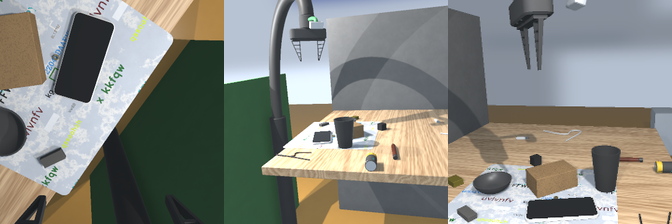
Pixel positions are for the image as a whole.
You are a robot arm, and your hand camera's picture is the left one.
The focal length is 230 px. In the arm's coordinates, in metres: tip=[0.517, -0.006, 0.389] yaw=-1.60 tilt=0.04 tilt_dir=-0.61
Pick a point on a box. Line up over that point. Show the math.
Box: at (14, 50)
Spot straight below the gripper: (90, 87)
Offset right in the picture: about -0.121 m
Offset up in the picture: about 0.068 m
Picture right, in the arm's axes = (cos(yaw), sin(yaw)) = (cos(-1.60), sin(-1.60)) = (-0.029, -1.000)
Picture up, in the arm's axes = (-sin(yaw), cos(yaw)) = (1.000, -0.029)
Move = offset right * picture right + offset up * picture up = -0.121 * (-0.029, -1.000) + 0.068 * (1.000, -0.029) = (0.072, 0.119) m
Goal = tip + move = (0.517, -0.006) + (0.072, 0.119) = (0.589, 0.113) m
Distance to move = sqrt(0.072^2 + 0.119^2) = 0.139 m
Lined up before the move (within 0.02 m)? 0.139 >= 0.02, so no
